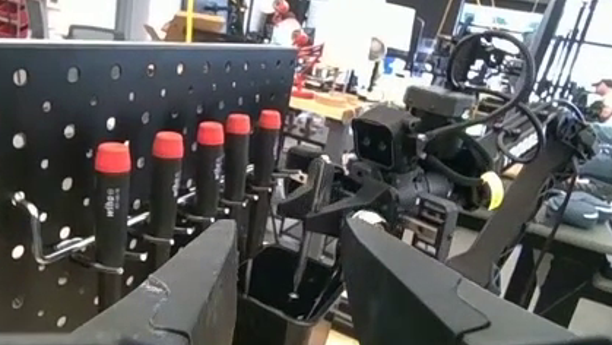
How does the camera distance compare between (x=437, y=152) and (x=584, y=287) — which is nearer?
(x=437, y=152)

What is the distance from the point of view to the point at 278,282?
42.9 cm

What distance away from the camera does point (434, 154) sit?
0.477 m

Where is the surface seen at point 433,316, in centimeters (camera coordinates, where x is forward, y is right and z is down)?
(6.9, 1.7, 2.0)

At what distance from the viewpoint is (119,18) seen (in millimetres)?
5148

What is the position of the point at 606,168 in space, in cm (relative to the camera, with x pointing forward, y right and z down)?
(343.5, 201.6, -2.8)

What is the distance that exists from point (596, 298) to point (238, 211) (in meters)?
1.111

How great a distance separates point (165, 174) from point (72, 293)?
7.7 cm

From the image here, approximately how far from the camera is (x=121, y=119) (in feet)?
0.734

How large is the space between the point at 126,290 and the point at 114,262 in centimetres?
2.6

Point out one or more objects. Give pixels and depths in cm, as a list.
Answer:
- red-handled screwdrivers (165, 187): 21.9 cm

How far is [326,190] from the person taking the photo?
1.424ft

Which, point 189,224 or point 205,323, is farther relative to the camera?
point 189,224

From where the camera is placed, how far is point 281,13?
83.71 inches

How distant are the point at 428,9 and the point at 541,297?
4.513 m

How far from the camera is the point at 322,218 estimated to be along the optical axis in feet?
1.263

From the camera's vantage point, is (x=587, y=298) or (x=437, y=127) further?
(x=587, y=298)

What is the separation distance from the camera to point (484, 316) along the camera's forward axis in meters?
0.068
